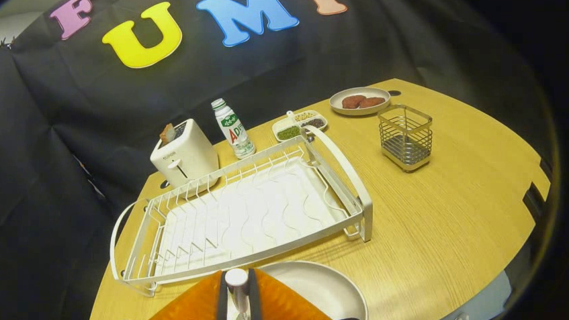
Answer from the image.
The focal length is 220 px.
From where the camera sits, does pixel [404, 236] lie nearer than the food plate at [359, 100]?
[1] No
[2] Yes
[2]
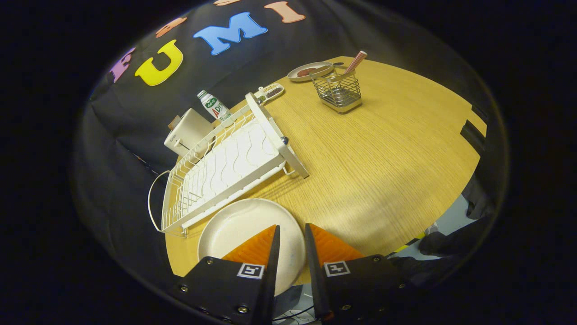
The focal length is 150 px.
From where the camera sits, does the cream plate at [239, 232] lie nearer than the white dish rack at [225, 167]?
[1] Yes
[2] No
[1]
